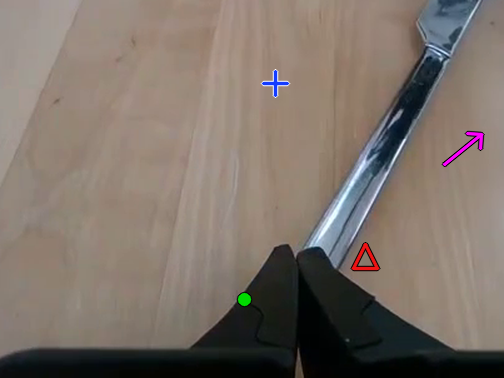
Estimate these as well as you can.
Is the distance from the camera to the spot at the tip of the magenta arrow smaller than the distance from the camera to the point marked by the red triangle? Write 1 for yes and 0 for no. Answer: 0
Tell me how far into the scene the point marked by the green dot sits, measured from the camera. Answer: Around 2.9 inches.
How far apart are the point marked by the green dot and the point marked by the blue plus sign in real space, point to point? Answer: Just about 4.3 inches.
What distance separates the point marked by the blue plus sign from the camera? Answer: It's about 6.5 inches away.
